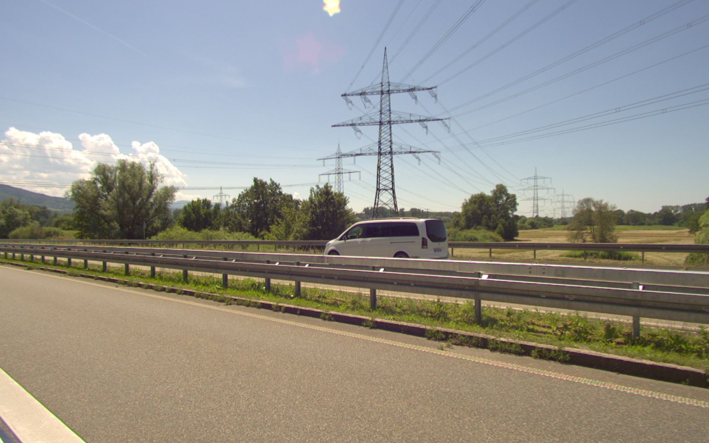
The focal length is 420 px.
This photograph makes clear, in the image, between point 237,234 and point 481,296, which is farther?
point 237,234

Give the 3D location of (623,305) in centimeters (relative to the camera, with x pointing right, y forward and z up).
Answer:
(318, 517, -97)

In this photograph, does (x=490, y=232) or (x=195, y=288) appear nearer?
(x=195, y=288)

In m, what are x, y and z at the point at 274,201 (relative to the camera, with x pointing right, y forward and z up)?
(-13.68, 71.36, 3.28)

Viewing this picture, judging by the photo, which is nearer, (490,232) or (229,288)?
(229,288)

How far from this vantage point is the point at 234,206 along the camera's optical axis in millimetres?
75245

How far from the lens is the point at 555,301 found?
18.3 feet

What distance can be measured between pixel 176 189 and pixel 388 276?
75751 millimetres

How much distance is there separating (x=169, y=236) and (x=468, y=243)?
195 ft

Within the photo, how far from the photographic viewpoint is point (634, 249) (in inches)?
674

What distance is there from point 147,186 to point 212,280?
68.0 metres

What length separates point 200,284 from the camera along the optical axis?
11.1m

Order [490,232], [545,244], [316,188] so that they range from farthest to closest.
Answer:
1. [316,188]
2. [545,244]
3. [490,232]

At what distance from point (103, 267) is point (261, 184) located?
54034mm

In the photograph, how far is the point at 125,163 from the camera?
6907cm

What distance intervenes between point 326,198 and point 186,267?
30.2 metres

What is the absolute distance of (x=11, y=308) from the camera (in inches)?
328

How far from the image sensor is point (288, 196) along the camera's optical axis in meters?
73.7

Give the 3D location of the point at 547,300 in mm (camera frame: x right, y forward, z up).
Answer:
(2503, 5606, -995)

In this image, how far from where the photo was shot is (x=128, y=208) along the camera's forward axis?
6804 centimetres

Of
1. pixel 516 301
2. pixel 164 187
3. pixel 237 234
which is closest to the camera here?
pixel 516 301

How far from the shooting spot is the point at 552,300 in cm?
561

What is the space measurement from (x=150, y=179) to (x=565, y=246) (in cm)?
7254
